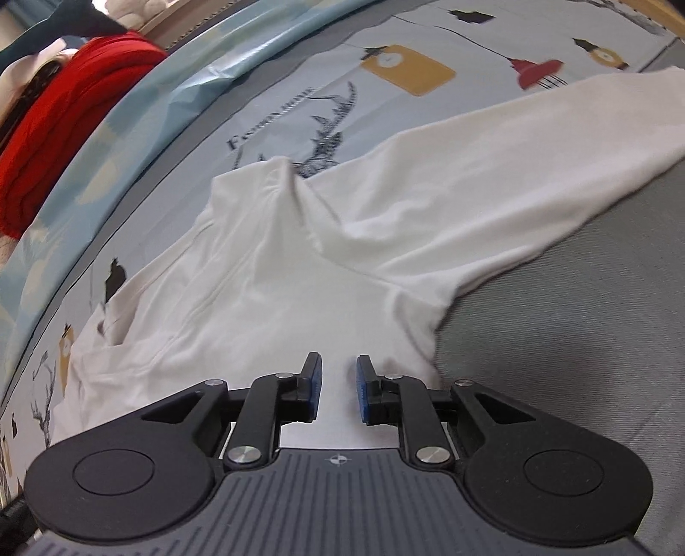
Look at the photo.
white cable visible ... No
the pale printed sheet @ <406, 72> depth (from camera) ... 11.1 inches
